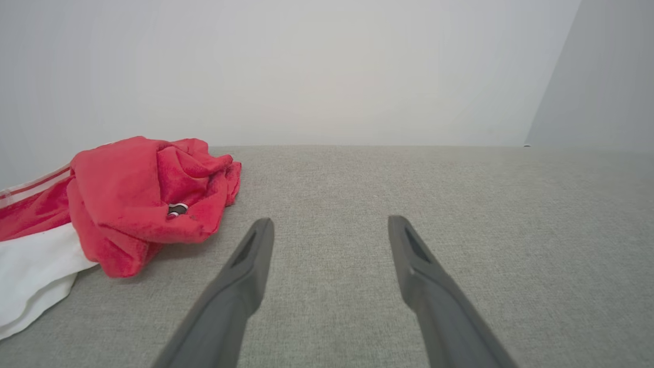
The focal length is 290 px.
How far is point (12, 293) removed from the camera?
203 millimetres

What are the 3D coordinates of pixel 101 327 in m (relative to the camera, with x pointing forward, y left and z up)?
(0.199, 0.155, -0.099)

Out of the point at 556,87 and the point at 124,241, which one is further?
the point at 556,87

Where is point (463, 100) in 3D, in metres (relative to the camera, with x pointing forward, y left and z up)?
(0.618, -0.297, 0.182)

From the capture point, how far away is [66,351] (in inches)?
7.32

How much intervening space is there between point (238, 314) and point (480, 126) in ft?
2.331

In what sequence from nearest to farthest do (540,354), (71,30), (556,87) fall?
1. (540,354)
2. (71,30)
3. (556,87)

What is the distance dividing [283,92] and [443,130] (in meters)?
0.366

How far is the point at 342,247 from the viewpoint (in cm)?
24.9

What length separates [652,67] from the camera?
64.3cm

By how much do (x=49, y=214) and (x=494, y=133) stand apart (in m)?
0.789

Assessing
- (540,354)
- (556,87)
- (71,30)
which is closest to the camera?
(540,354)

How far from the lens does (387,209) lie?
0.287 meters

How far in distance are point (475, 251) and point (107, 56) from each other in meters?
0.638

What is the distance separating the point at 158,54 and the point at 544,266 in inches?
24.77

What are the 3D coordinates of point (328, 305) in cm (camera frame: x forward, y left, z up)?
(20.6, -0.1, -8.6)

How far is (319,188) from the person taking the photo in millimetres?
320

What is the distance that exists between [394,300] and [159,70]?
1.835 feet

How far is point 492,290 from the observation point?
8.40 inches

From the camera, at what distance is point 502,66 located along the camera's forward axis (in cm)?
58.3

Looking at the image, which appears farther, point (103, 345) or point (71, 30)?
point (71, 30)

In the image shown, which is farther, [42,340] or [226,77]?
[226,77]

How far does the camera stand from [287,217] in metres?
0.282
